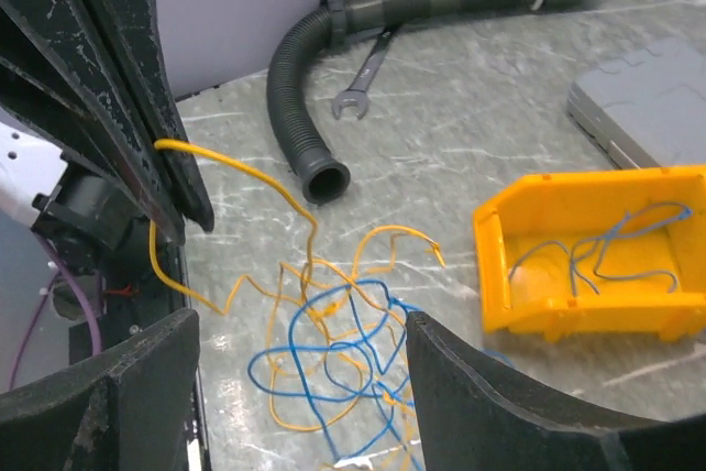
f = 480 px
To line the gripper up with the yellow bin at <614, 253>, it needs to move 272 millimetres right.
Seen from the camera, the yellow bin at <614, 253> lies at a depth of 428 millimetres.
